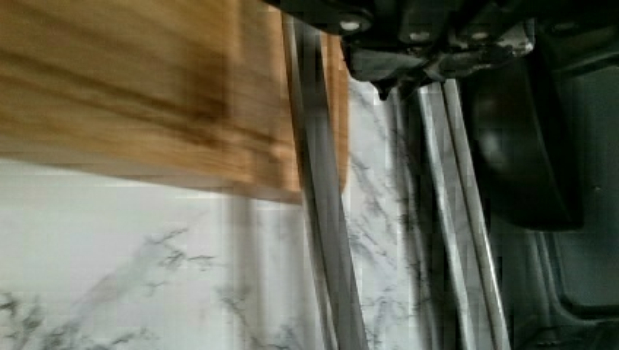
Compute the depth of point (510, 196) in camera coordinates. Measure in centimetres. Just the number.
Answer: 33.3
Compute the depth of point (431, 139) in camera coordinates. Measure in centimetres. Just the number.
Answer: 34.2
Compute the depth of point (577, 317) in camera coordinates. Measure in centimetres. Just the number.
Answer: 45.0
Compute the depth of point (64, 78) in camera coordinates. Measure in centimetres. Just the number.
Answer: 13.6
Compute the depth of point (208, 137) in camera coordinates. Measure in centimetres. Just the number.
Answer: 17.6
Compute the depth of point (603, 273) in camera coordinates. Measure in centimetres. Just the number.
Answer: 45.4
